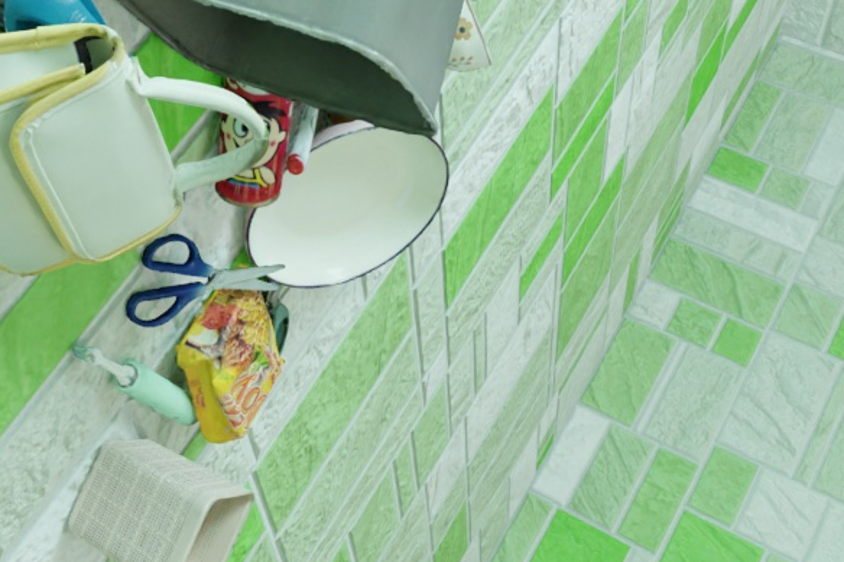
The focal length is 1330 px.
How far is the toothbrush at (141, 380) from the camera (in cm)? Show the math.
Opposite edges: (73, 346), (196, 418)
Real size across the view ≈ 11.3 cm
Size in pixels = √((196 − 73)² + (418 − 346)²) = 143 px
Distance from the camera = focal length × real size / size in pixels = 1330 × 11.3 / 143 = 105.1 cm
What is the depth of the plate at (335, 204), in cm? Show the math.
Opposite edges: (414, 133), (287, 286)
Real size across the view ≈ 17.2 cm
Size in pixels = √((414 − 287)² + (286 − 133)²) = 199 px
Distance from the camera = focal length × real size / size in pixels = 1330 × 17.2 / 199 = 115.0 cm
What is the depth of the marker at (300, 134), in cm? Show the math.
Opposite edges: (307, 103), (296, 175)
Real size across the view ≈ 5.8 cm
Size in pixels = √((307 − 296)² + (175 − 103)²) = 73 px
Distance from the camera = focal length × real size / size in pixels = 1330 × 5.8 / 73 = 105.7 cm
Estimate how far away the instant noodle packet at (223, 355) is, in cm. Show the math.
Opposite edges: (229, 287), (229, 442)
Real size across the view ≈ 13.3 cm
Size in pixels = 442 − 287 = 155 px
Distance from the camera = focal length × real size / size in pixels = 1330 × 13.3 / 155 = 114.1 cm
